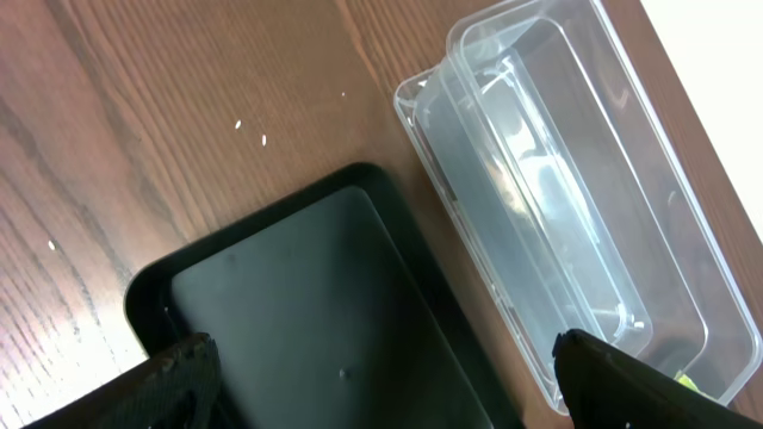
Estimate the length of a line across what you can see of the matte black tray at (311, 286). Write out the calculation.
Physical span ≈ 18.8 cm
Opposite edges: (218, 406), (447, 287)
Apparent span = sqrt((447 - 218)^2 + (406 - 287)^2) = 258 px
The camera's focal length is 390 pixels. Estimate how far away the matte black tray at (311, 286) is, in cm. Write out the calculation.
Depth = focal length * physical span / apparent span = 390 * 18.8 / 258 = 28.4 cm
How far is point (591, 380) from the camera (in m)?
0.07
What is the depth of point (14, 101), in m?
0.25
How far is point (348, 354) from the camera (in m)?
0.29
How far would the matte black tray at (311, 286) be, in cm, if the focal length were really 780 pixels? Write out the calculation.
Depth = focal length * physical span / apparent span = 780 * 18.8 / 258 = 56.8 cm
